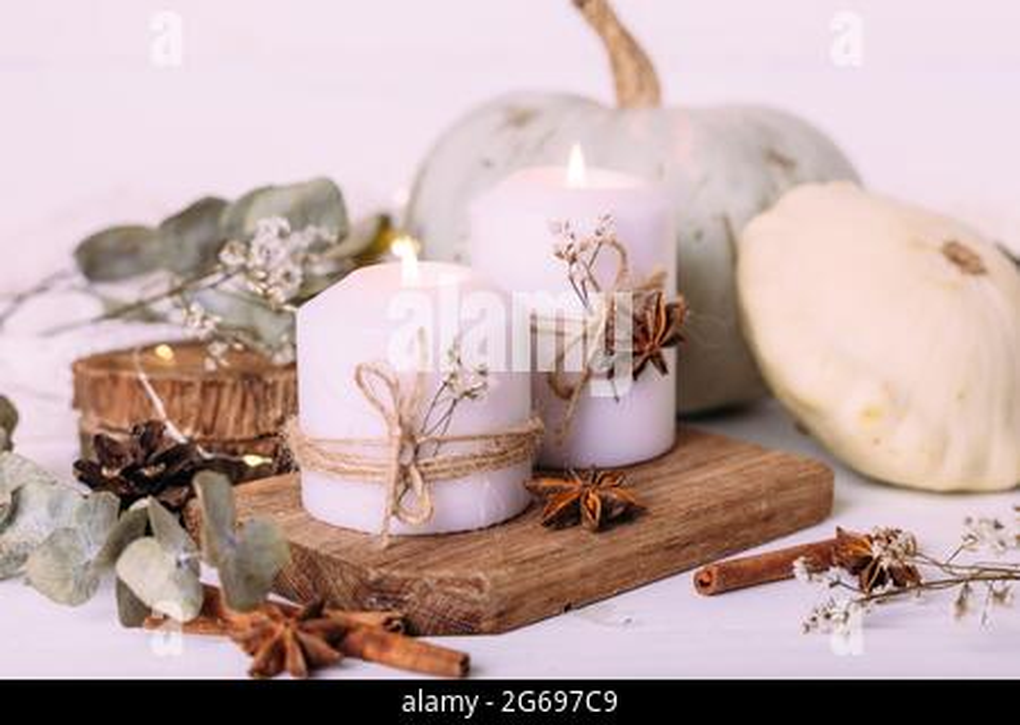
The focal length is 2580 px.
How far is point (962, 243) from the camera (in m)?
0.875
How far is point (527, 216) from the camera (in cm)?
81.0
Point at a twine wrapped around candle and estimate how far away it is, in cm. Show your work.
Pixel: (409, 447)
Edge pixels: (286, 440), (533, 454)
Size in the image = √((533 − 286)² + (454 − 440)²) = 247 px
True size ≈ 7.1 cm
Depth = focal length × true size / size in the image = 2580 × 7.1 / 247 = 74.2 cm
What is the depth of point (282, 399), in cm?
84.9
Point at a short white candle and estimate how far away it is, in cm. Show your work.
Pixel: (540, 270)
Edge pixels: (549, 168), (626, 463)
Size in the image = √((626 − 549)² + (463 − 168)²) = 305 px
True size ≈ 9.7 cm
Depth = focal length × true size / size in the image = 2580 × 9.7 / 305 = 82.1 cm
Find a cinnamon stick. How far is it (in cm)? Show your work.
Pixel: (760, 567)
Edge pixels: (694, 585), (833, 549)
Size in the image = √((833 − 694)² + (585 − 549)²) = 144 px
True size ≈ 4.2 cm
Depth = focal length × true size / size in the image = 2580 × 4.2 / 144 = 75.2 cm
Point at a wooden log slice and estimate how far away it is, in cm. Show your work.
Pixel: (189, 397)
Edge pixels: (73, 384), (295, 408)
Size in the image = √((295 − 73)² + (408 − 384)²) = 223 px
True size ≈ 7.4 cm
Depth = focal length × true size / size in the image = 2580 × 7.4 / 223 = 85.6 cm
